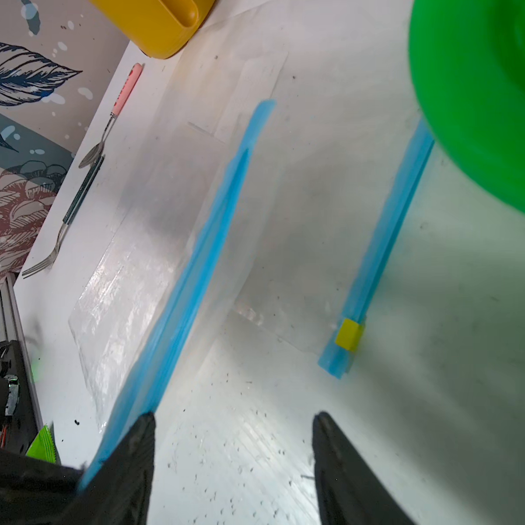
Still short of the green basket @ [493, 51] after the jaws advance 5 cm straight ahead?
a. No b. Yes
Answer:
a.
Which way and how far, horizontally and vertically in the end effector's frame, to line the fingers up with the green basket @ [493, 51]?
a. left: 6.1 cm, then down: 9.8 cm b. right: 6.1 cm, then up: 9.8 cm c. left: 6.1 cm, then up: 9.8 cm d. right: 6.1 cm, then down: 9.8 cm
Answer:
b.
